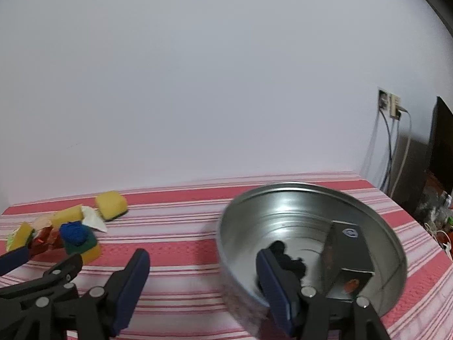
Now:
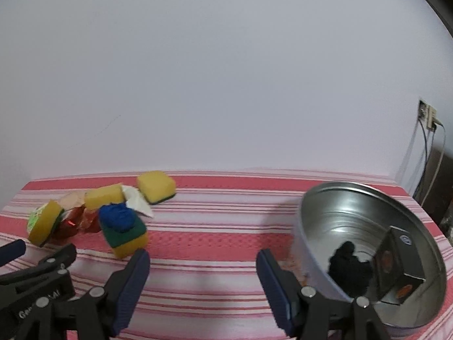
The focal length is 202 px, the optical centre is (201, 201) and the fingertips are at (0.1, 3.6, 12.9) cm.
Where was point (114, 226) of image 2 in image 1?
[71, 241]
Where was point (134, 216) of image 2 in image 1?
[87, 232]
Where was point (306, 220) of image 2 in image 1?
[242, 225]
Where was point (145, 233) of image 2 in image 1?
[96, 246]
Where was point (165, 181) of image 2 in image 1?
[118, 199]
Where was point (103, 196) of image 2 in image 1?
[66, 216]
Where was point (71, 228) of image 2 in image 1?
[40, 245]
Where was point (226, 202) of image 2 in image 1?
[170, 214]
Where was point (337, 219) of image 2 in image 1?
[280, 220]
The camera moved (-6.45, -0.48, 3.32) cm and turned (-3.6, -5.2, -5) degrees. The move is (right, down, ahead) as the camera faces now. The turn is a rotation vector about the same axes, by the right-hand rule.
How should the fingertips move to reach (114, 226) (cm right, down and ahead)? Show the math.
Same point in image 1: (71, 241)
Lens distortion: too large to triangulate
Depth by eye ≈ 23.6 cm
Right of the camera ≈ -11.0 cm
Down from the camera ≈ 3.2 cm
From the fingertips = (right, down, depth) − fingertips = (-11.0, 3.2, 23.6) − (0.1, 3.6, 12.9) = (-11.1, -0.4, 10.7) cm
Is that point where the fingertips would close? no
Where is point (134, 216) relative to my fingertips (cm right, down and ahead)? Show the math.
Same point in image 1: (87, 232)
Lens distortion: too large to triangulate
Depth by eye ≈ 24.8 cm
Right of the camera ≈ -8.6 cm
Down from the camera ≈ 2.0 cm
From the fingertips = (right, down, depth) − fingertips = (-8.6, 2.0, 24.8) − (0.1, 3.6, 12.9) = (-8.7, -1.6, 11.9) cm
Is that point where the fingertips would close? no
